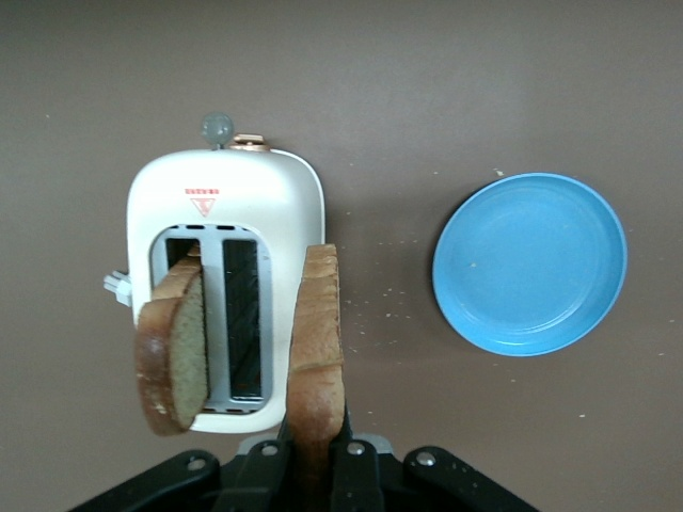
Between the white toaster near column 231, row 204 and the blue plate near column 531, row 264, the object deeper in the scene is the blue plate.
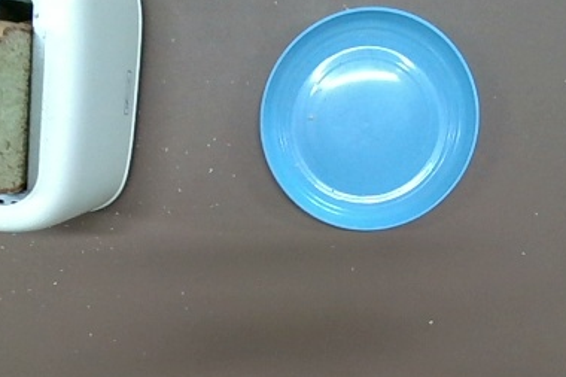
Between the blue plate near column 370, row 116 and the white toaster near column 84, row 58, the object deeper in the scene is the blue plate.
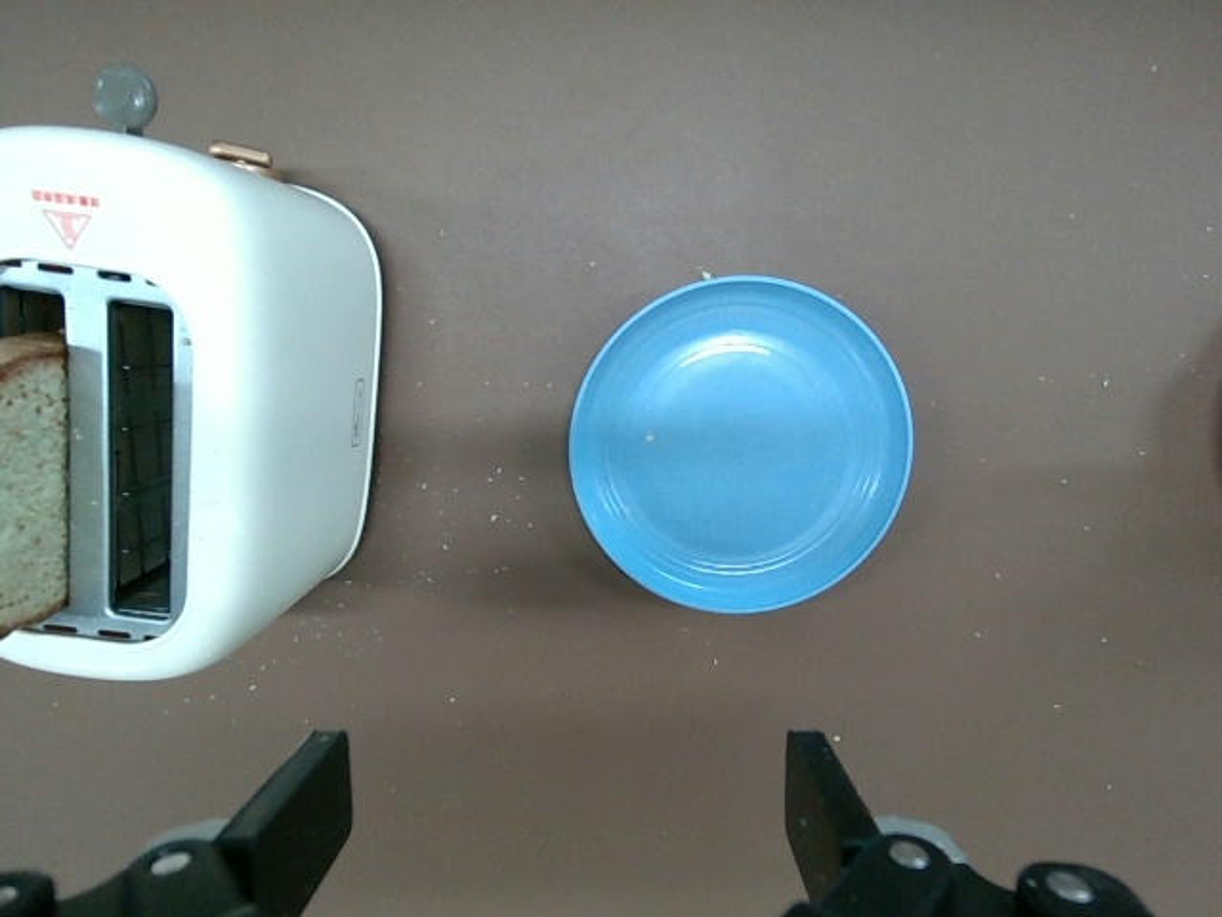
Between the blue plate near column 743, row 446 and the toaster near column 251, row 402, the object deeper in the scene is the blue plate.
